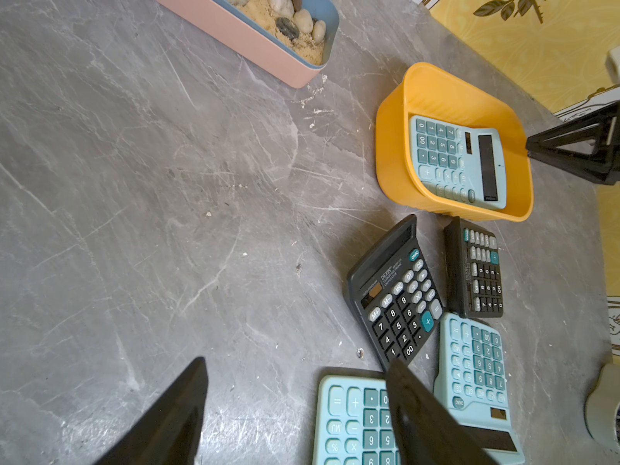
Say whether the light blue calculator at (x=457, y=154) is less than 0.94 m from the pincer tips.
Answer:
yes
To center the yellow storage box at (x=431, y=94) on the gripper's axis, what sideways and vertical motion is required?
Answer:
0.192 m right and 0.078 m up, then it's aligned.
